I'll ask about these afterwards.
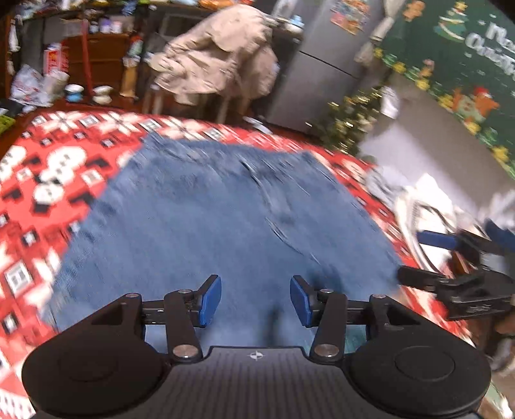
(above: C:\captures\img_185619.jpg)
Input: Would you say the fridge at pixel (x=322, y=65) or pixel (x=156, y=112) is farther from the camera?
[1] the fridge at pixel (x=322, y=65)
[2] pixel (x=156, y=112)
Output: 1
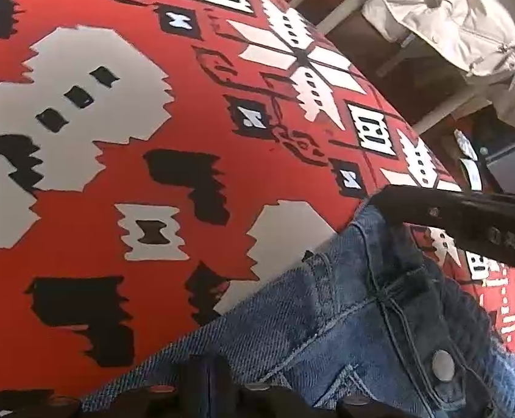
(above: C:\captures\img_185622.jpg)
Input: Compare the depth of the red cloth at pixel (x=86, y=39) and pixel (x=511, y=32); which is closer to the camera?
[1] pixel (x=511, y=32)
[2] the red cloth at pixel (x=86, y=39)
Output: 2
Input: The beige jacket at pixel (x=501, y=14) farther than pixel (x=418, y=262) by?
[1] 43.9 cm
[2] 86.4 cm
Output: 1
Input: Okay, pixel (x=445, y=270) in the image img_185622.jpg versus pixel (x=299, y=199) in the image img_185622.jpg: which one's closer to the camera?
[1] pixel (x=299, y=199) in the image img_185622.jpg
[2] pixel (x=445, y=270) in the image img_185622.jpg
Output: 1
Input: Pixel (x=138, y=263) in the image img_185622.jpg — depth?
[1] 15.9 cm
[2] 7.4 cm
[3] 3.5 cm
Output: 1
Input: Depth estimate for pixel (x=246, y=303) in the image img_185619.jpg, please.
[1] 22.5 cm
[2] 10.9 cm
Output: 1
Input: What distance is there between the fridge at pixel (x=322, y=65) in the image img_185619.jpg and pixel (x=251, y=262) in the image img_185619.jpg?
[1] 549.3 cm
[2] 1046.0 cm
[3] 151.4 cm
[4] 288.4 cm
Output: 3
